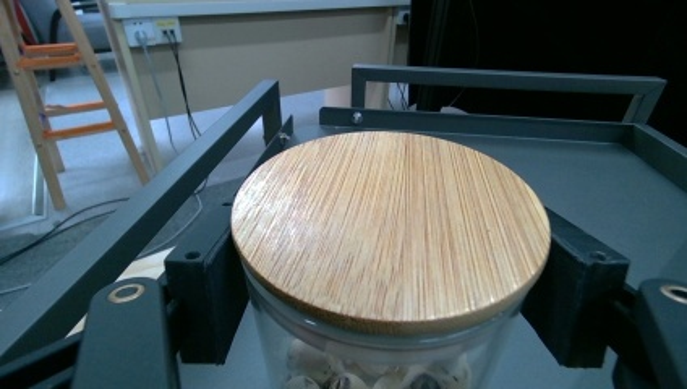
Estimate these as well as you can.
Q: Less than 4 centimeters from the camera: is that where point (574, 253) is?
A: no
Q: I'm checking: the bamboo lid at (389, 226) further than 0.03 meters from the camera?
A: yes
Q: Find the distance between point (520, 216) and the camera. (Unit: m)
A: 0.065 meters
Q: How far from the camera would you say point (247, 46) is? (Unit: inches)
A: 52.7 inches
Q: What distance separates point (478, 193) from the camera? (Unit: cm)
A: 7.0 centimeters
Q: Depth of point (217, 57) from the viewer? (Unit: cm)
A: 130.8 centimeters
